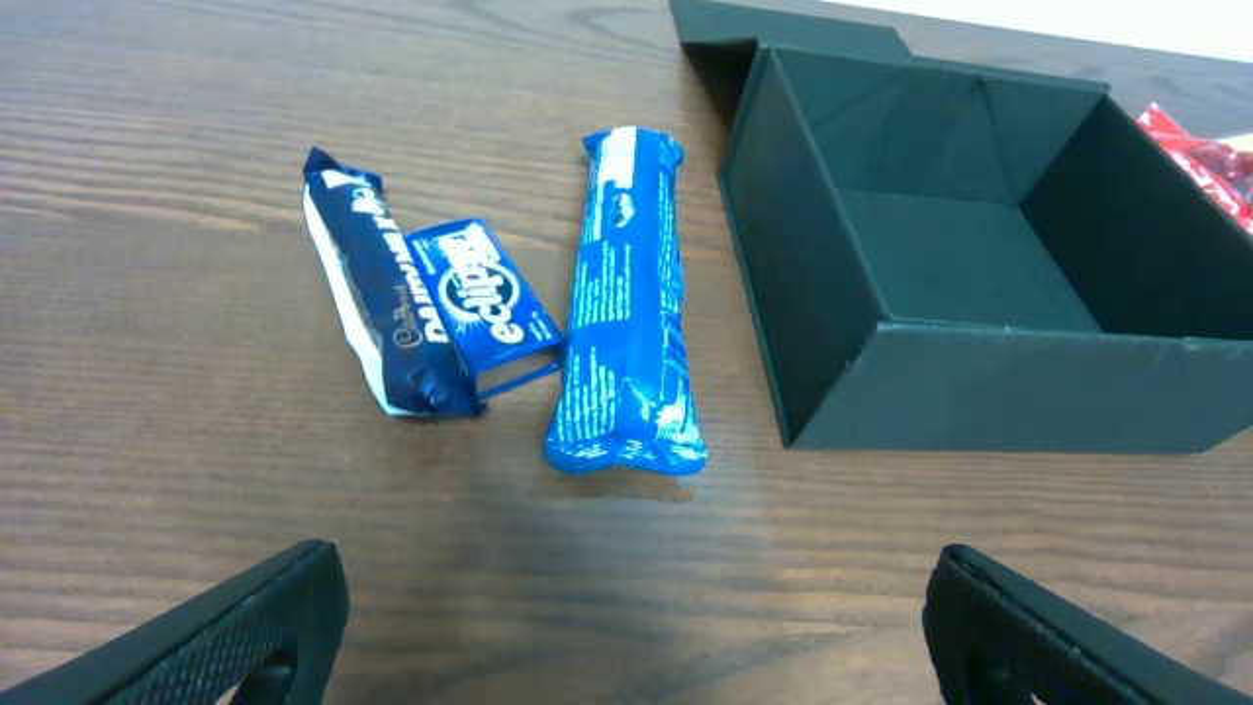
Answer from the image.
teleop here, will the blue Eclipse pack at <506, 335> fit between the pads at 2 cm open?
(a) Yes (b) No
(b) No
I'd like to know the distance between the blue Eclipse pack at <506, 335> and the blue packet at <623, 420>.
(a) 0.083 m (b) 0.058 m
(b) 0.058 m
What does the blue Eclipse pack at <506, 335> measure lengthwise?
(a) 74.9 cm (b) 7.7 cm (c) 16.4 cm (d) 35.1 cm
(b) 7.7 cm
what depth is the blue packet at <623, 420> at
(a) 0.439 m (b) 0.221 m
(b) 0.221 m
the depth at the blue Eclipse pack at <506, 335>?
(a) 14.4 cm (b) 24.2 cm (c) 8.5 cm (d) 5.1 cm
(b) 24.2 cm
